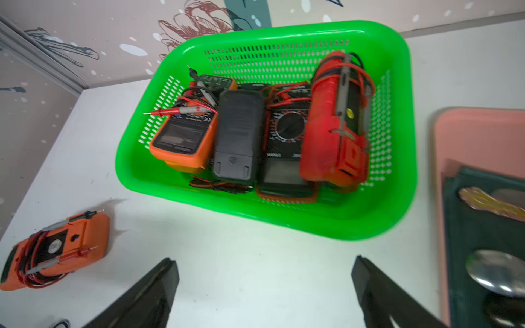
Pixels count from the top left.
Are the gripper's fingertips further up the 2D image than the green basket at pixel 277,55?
no
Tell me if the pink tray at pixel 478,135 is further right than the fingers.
yes
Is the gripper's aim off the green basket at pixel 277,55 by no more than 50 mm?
no
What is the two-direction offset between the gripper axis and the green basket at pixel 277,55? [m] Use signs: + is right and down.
(0.021, -0.100)
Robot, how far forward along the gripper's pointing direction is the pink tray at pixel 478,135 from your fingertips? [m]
0.177
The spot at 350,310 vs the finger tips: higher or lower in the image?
lower
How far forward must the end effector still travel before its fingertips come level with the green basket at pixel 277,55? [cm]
28.9
